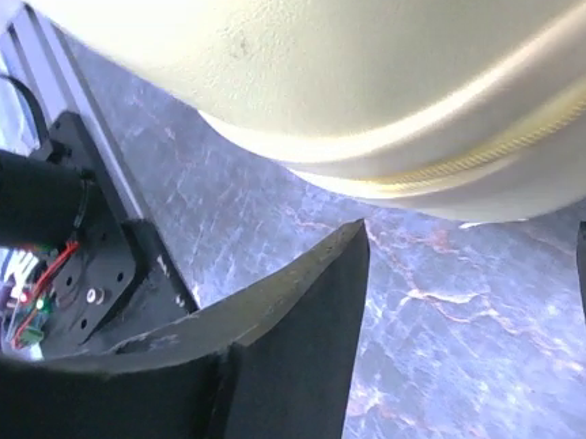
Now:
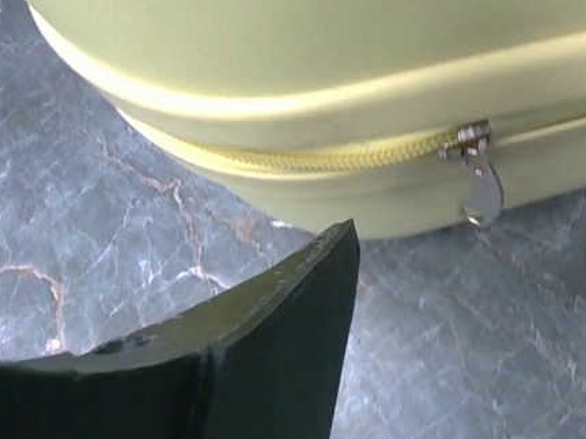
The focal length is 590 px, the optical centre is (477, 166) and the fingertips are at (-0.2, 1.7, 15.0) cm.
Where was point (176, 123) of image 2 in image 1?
[356, 169]
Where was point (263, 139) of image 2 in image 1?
[436, 148]
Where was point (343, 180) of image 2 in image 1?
[525, 158]
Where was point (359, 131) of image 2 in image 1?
[524, 104]
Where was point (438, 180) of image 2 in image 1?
out of view
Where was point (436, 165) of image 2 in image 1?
out of view
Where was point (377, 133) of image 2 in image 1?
[542, 99]
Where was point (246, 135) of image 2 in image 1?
[419, 151]
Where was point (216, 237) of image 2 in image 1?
[418, 258]
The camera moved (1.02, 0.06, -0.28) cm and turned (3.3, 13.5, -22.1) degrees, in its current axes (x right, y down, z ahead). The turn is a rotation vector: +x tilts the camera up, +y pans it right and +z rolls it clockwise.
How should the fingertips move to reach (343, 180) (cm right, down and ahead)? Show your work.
Same point in image 1: (525, 158)
Lens distortion: small
Without the rotation = (525, 158) rotated by (-3.3, -13.5, 22.1) degrees = (381, 183)
Disparity in x = 381 − 343 = 38 px
Pixels from centre = 381 − 477 = -96 px
Depth = (focal length × move right − pixels from centre × move ahead) ÷ disparity = (590 × 1.02 − (-96) × (-0.28)) ÷ 38 = (601.8 − 26.88) ÷ 38 = 574.92 ÷ 38 = 15.1 cm
Right of the camera = (x − centre x) × depth ÷ focal length = (343 − 477) × 15.1 ÷ 590 = -3.4 cm
Down from the camera = (y − centre y) × depth ÷ focal length = (180 − 166) × 15.1 ÷ 590 = 0.4 cm
Offset = (right, down, depth) − fingertips = (-3.4, 0.4, 15.1) − (-0.2, 1.7, 15.0) = (-3.2, -1.3, 0.1) cm
Between the fingers? maybe
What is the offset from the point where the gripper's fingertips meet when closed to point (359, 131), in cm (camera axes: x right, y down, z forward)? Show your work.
Same point in image 1: (524, 104)
Lens distortion: small
Without the rotation = (524, 104) rotated by (-3.3, -13.5, 22.1) degrees = (401, 133)
Disparity in x = 401 − 359 = 42 px
Pixels from centre = 401 − 477 = -76 px
Depth = (focal length × move right − pixels from centre × move ahead) ÷ disparity = (590 × 1.02 − (-76) × (-0.28)) ÷ 42 = (601.8 − 21.28) ÷ 42 = 580.52 ÷ 42 = 13.8 cm
Right of the camera = (x − centre x) × depth ÷ focal length = (359 − 477) × 13.8 ÷ 590 = -2.8 cm
Down from the camera = (y − centre y) × depth ÷ focal length = (131 − 166) × 13.8 ÷ 590 = -0.8 cm
Offset = (right, down, depth) − fingertips = (-2.8, -0.8, 13.8) − (-0.2, 1.7, 15.0) = (-2.6, -2.5, -1.2) cm
Between the fingers? no
